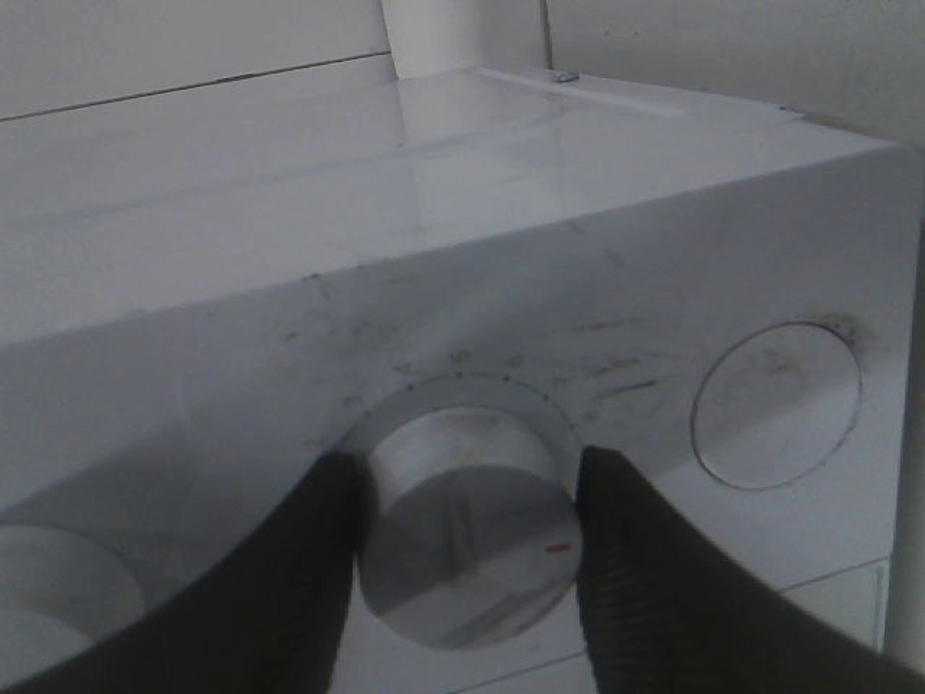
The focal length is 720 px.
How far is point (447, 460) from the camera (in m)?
0.108
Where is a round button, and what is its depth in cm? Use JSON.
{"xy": [775, 408], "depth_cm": 13.6}
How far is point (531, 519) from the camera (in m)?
0.110
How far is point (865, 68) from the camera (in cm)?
15.7
